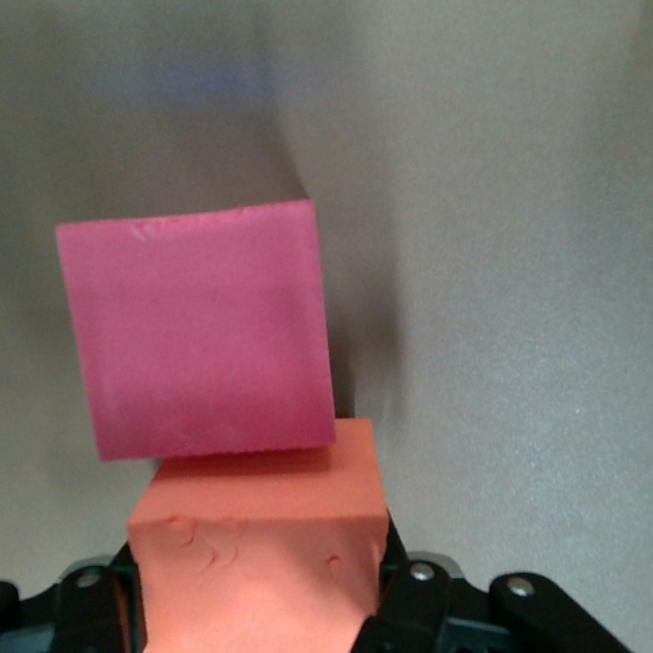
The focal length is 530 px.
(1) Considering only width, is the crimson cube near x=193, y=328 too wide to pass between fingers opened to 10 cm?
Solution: no
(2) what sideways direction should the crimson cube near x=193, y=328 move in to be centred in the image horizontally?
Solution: right
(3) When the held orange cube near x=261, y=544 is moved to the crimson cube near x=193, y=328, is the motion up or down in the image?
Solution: up
